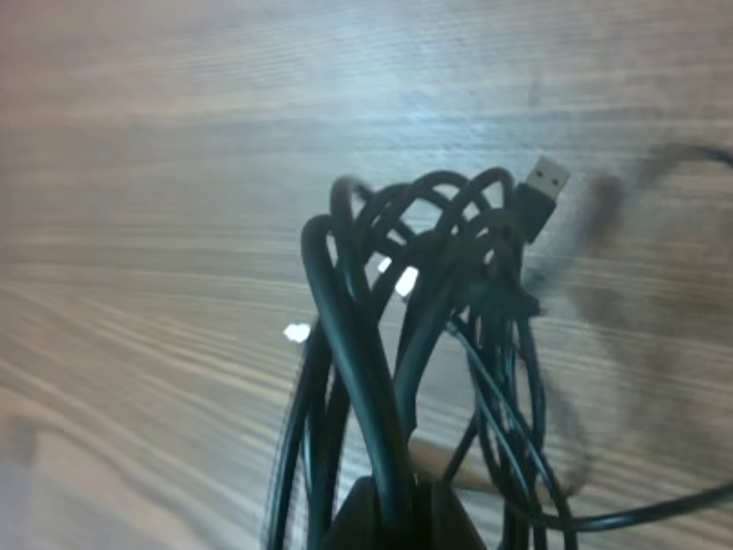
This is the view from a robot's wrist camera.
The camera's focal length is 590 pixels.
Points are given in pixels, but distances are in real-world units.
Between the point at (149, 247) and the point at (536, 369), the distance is 10 inches.
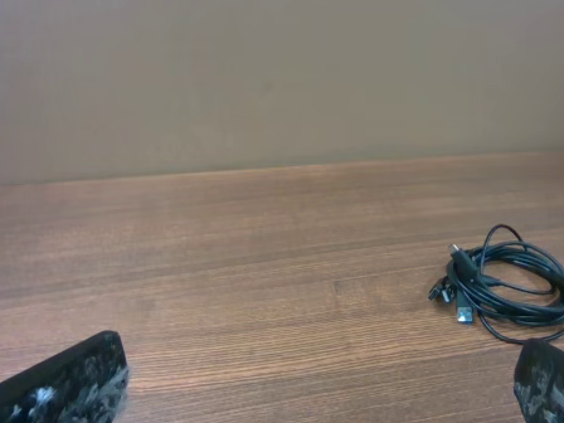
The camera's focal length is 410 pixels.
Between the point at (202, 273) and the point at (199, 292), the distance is 1 inch.
